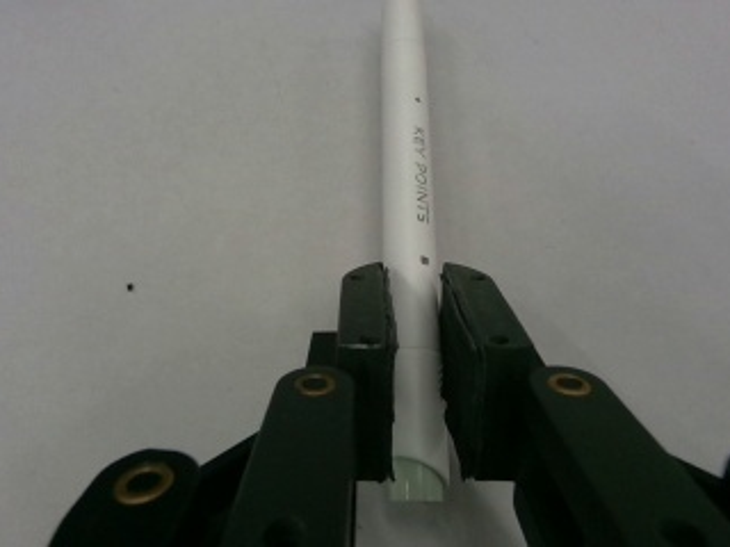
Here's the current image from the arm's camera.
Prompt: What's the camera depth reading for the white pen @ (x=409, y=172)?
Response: 10.6 cm.

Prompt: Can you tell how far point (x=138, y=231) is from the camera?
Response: 13.4 cm.

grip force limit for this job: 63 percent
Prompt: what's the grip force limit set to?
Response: the grip force limit is set to 63 percent.

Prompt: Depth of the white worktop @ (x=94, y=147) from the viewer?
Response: 14.8 cm.

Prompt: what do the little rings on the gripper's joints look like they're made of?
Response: they look like they're made of brass or a similar gold-coloured metal.

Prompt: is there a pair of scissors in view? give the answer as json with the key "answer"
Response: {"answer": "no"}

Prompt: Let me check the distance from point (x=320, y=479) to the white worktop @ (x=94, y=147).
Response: 13.7 cm.

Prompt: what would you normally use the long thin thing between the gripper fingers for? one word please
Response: writing

